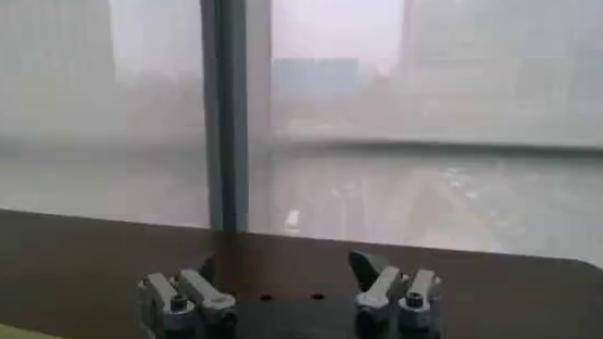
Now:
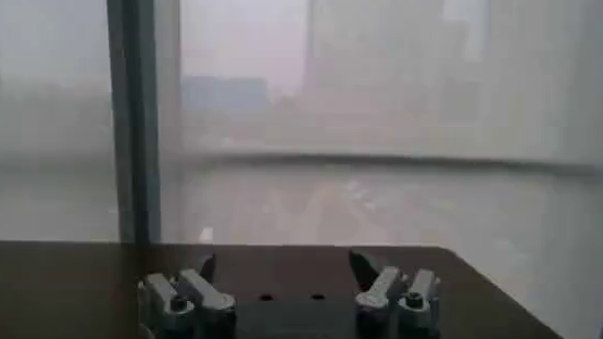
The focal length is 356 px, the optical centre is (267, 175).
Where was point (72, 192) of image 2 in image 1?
[167, 174]
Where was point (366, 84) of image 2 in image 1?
[476, 60]
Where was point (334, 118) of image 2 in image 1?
[435, 100]
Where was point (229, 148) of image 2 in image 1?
[317, 132]
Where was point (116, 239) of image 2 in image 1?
[206, 223]
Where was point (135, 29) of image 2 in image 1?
[225, 14]
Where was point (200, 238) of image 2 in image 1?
[285, 223]
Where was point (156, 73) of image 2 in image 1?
[246, 57]
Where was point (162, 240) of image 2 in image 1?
[248, 223]
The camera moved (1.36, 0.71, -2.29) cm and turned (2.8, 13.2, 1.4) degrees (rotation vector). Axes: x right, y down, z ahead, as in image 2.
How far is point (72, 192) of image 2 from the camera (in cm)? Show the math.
Same point in image 1: (167, 174)
Lens distortion: small
Corrected for the turn = (167, 174) rotated by (-2.8, -13.2, -1.4) degrees = (71, 196)
Shift in y = 196 - 192 = 4 px, too small to triangulate
Estimated depth: about 82.1 cm
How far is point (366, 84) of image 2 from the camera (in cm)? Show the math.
Same point in image 1: (476, 60)
Lens distortion: small
Corrected for the turn = (476, 60) rotated by (-2.8, -13.2, -1.4) degrees = (373, 85)
Shift in x = 373 - 366 = 7 px, too small to triangulate
Estimated depth: about 82.2 cm
